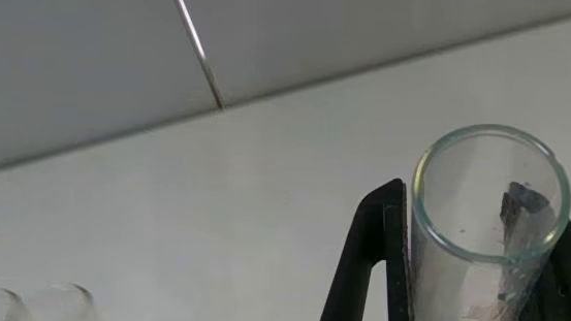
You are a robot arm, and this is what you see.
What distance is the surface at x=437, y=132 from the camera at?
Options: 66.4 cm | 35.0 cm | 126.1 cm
35.0 cm
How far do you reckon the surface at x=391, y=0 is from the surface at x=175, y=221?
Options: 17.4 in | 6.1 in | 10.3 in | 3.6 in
6.1 in
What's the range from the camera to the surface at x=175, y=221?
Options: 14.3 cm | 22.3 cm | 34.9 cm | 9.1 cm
34.9 cm
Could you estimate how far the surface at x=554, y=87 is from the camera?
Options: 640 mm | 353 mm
353 mm
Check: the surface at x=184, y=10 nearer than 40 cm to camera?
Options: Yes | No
Yes
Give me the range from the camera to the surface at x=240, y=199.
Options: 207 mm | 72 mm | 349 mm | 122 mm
349 mm
